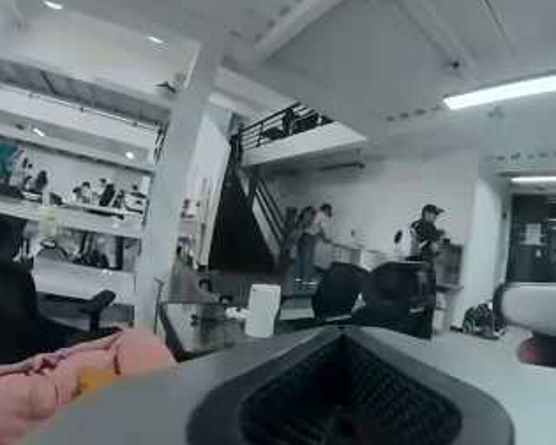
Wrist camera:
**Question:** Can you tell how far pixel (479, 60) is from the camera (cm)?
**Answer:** ~159.4 centimeters

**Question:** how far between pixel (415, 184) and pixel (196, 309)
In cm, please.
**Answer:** ~381.2 centimeters

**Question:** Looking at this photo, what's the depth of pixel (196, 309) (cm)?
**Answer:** ~154.7 centimeters

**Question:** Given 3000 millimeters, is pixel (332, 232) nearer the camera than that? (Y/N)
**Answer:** N

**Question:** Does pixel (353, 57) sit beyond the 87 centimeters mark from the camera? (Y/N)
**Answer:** Y

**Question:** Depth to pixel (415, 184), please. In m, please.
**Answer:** ~3.960 meters

